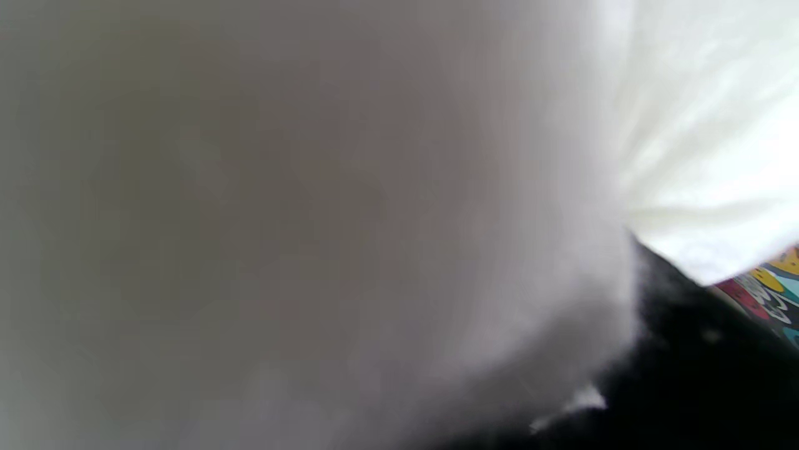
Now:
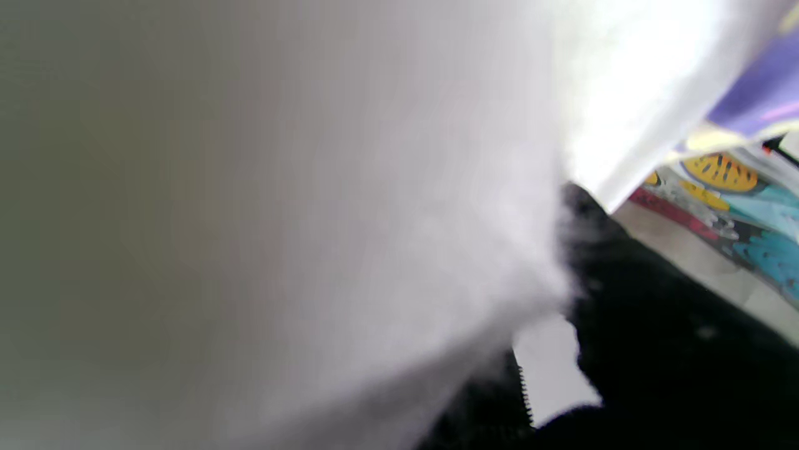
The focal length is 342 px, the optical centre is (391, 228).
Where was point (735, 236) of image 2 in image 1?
[787, 320]
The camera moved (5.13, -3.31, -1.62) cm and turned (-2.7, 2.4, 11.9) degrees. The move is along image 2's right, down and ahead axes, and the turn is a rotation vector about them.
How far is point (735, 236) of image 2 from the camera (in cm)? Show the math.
In image 1: (787, 320)
Lens distortion: too large to triangulate
Depth by eye ≈ 73.0 cm
